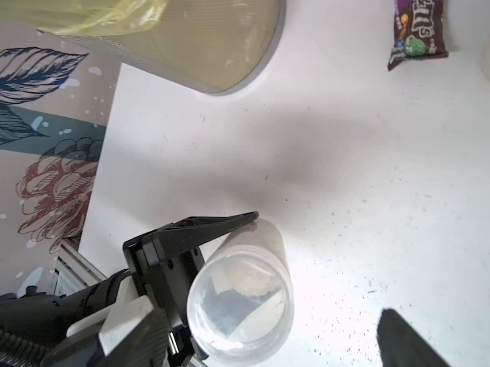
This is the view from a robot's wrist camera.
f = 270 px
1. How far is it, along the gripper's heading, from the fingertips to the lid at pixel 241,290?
3.9 centimeters
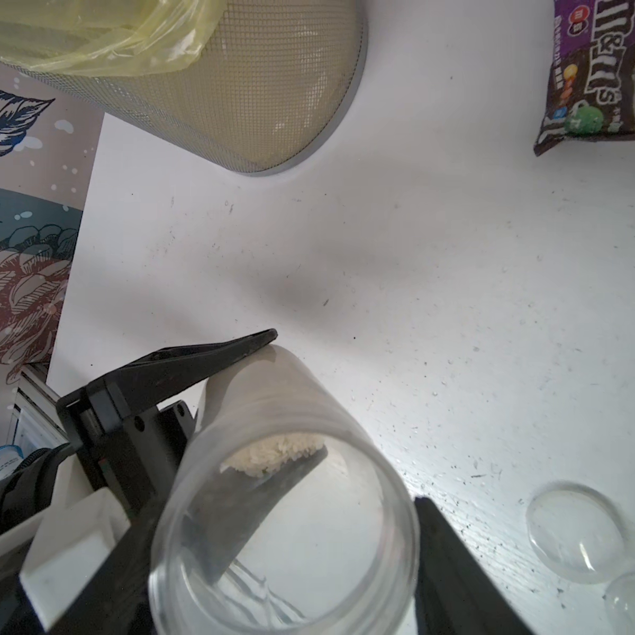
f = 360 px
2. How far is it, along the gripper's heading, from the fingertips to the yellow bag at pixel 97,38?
15.2 centimeters
